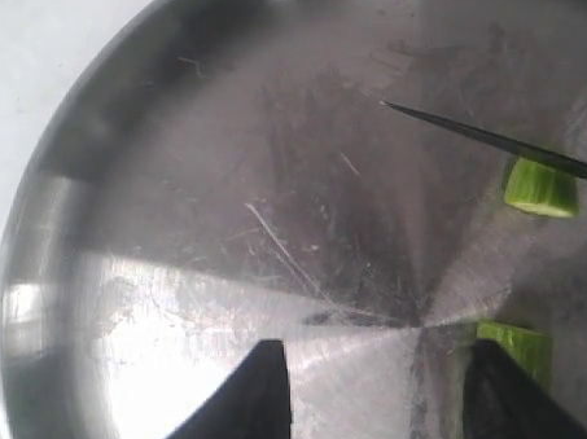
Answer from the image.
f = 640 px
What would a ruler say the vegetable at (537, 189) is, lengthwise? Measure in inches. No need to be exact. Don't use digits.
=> one inch
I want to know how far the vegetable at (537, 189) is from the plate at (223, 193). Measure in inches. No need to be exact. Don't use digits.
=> four inches
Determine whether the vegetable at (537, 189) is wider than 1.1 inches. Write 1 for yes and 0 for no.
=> 0
